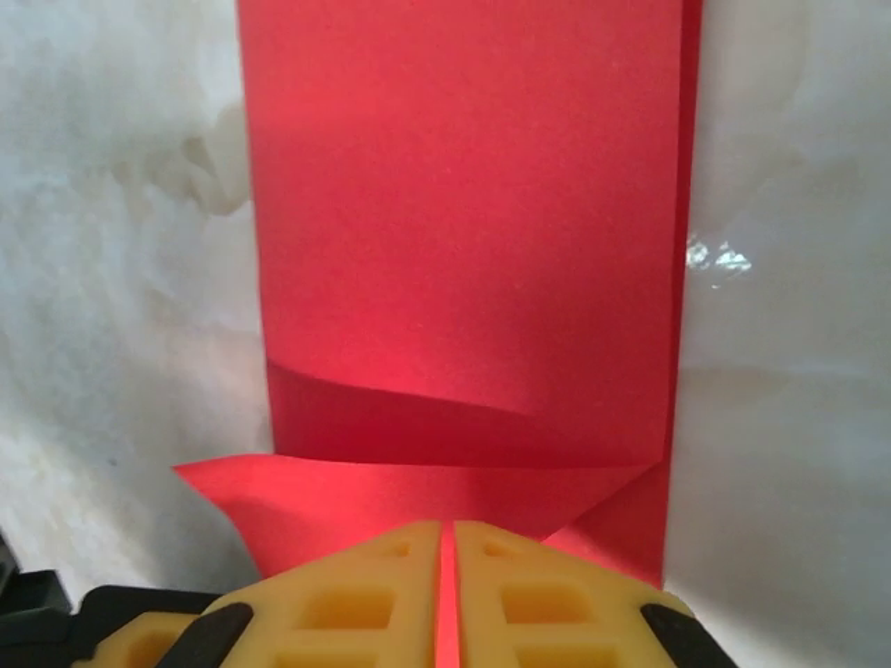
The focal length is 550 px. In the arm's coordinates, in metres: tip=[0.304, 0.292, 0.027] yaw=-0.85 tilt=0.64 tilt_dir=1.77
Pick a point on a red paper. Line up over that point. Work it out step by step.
Red paper: at (471, 163)
Spot straight below the gripper: (493, 510)
Offset right in the image: about -0.005 m
Offset up in the image: about 0.066 m
Image right, in the arm's axes = (cos(yaw), sin(yaw)) = (cos(-0.85), sin(-0.85)) = (0.660, -0.751)
Image up, in the arm's axes = (-sin(yaw), cos(yaw)) = (0.751, 0.660)
Move = offset right * image right + offset up * image up = -0.005 * (0.660, -0.751) + 0.066 * (0.751, 0.660) = (0.046, 0.047) m
Target = tip + move = (0.304, 0.292) + (0.046, 0.047) = (0.350, 0.339) m
Length of the move = sqrt(0.046^2 + 0.047^2) = 0.066 m
Lined up to begin with (within 0.02 m)? 0.066 >= 0.02, so no
